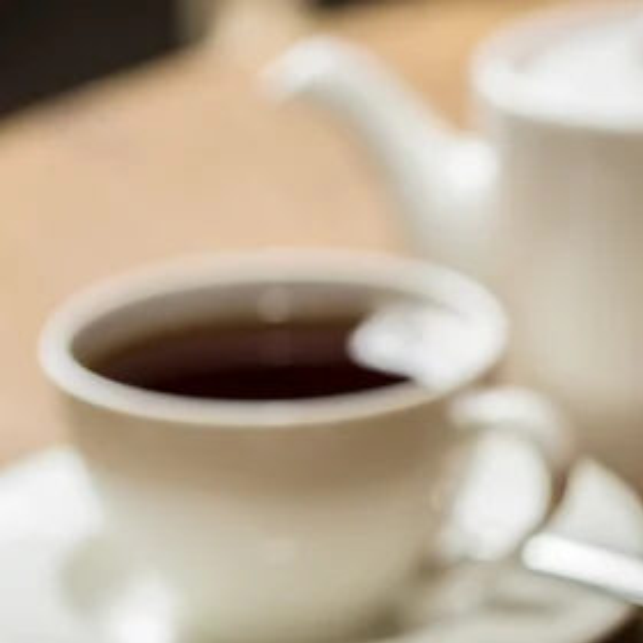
Measure the straight-line distance from the point at 639,79 to the white teacup near 297,462.
A. 94 mm B. 161 mm
B. 161 mm
I'd like the distance from the camera to the white teacup near 297,462.
A. 691 mm B. 1464 mm
A. 691 mm
Does the gap between the lens and the point at 446,419 exceed 1000 mm?
A. No B. Yes
A. No
